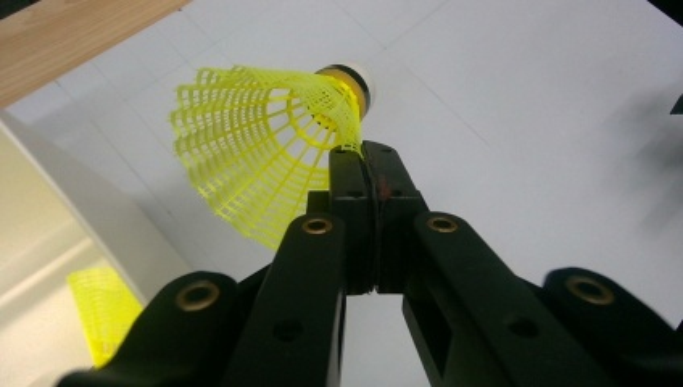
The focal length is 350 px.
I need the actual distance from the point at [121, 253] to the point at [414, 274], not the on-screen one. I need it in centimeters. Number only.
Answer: 11.0
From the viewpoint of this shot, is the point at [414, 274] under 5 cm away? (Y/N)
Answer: N
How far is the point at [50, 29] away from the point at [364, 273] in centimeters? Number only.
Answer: 39.4
